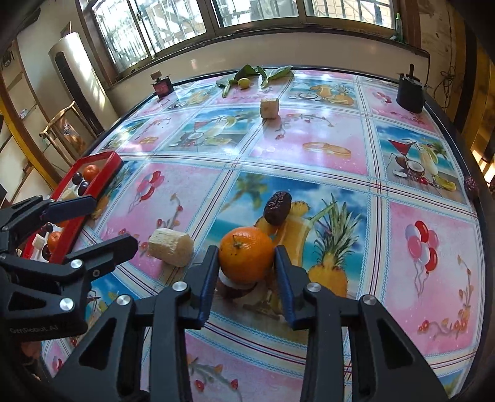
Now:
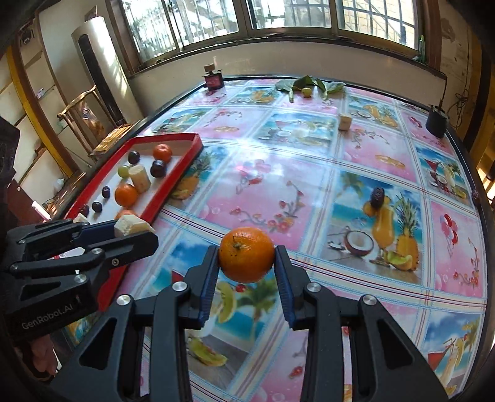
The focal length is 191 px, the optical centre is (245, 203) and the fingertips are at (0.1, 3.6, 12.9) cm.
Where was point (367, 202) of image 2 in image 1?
[263, 216]
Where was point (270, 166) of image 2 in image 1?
[163, 178]
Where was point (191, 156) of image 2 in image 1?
[106, 174]
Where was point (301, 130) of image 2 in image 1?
[217, 128]
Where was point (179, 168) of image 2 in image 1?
[92, 189]
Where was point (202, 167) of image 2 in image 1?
[115, 185]
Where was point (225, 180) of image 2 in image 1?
[125, 197]
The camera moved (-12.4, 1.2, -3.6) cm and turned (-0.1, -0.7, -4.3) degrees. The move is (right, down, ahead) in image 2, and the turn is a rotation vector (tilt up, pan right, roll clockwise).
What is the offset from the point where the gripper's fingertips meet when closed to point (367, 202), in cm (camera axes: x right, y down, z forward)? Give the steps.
Same point in image 1: (263, 216)
Lens distortion: too large to triangulate
Depth by eye ≈ 18.7 cm
Right of the camera ≈ 14.1 cm
Down from the camera ≈ -0.1 cm
Offset = (right, down, depth) - fingertips = (14.1, -0.1, 18.7) - (0.1, 3.6, 12.9) = (14.0, -3.7, 5.8) cm
Is that point where the fingertips would close? no
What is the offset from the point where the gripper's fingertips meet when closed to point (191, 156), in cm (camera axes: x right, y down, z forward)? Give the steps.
Same point in image 1: (106, 174)
Lens distortion: too large to triangulate
Depth by eye ≈ 26.9 cm
Right of the camera ≈ -8.1 cm
Down from the camera ≈ -7.1 cm
Offset = (right, down, depth) - fingertips = (-8.1, -7.1, 26.9) - (0.1, 3.6, 12.9) = (-8.2, -10.7, 14.0) cm
Is that point where the fingertips would close? no
